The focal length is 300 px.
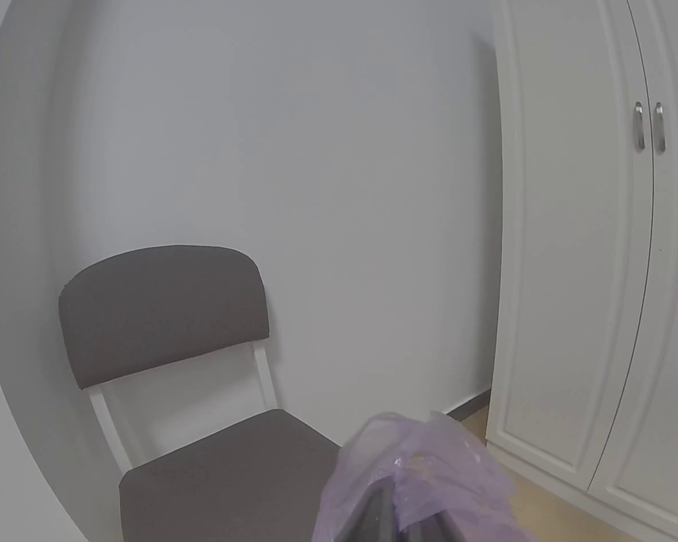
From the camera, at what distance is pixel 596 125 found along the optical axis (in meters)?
0.498

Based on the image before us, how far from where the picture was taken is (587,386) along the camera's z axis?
1.759ft

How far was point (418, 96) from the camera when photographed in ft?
2.763

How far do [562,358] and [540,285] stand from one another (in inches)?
8.15

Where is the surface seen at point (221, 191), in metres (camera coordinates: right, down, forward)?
(-0.251, -0.173, 0.626)

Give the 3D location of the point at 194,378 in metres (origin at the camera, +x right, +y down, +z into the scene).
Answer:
(-0.332, 0.225, 0.612)

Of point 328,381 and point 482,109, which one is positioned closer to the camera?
point 328,381

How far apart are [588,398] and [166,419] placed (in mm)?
1038

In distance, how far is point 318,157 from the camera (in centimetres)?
72.0

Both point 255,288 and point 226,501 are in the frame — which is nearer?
point 226,501

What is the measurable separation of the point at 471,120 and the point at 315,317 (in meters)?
0.874

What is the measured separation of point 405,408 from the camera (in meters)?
0.920

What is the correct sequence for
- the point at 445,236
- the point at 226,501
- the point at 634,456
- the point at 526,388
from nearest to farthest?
1. the point at 226,501
2. the point at 634,456
3. the point at 526,388
4. the point at 445,236

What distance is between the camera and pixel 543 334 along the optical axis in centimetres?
65.9

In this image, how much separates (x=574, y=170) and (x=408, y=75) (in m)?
0.552

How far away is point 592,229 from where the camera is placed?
53.4cm

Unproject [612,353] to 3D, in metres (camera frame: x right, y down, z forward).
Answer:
(0.636, 0.168, 0.485)

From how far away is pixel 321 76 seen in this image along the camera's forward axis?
2.301 ft

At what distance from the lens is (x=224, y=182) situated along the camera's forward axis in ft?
2.056

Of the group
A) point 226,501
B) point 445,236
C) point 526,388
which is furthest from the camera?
point 445,236

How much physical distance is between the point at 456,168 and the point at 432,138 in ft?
0.452

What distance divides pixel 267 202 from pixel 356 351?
0.457 m

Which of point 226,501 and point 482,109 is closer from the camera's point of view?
point 226,501
